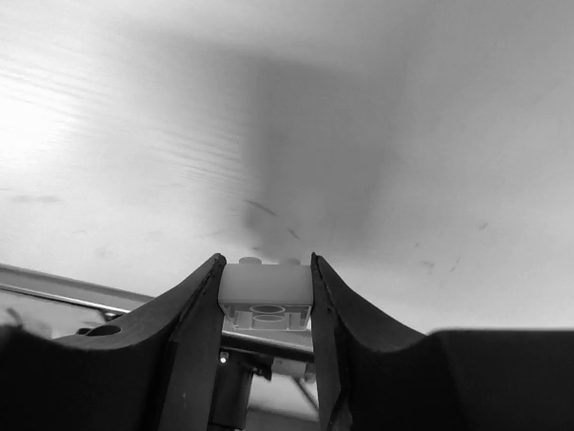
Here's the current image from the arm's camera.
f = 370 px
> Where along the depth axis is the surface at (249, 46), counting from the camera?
9.8 cm
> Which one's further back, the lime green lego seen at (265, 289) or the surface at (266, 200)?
The surface at (266, 200)
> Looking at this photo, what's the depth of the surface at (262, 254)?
19.2 cm
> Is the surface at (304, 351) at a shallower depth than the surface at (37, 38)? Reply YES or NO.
NO
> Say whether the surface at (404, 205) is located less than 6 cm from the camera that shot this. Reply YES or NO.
NO
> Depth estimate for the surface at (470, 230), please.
15.2 cm
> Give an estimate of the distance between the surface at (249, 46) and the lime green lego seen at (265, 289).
7.3 cm
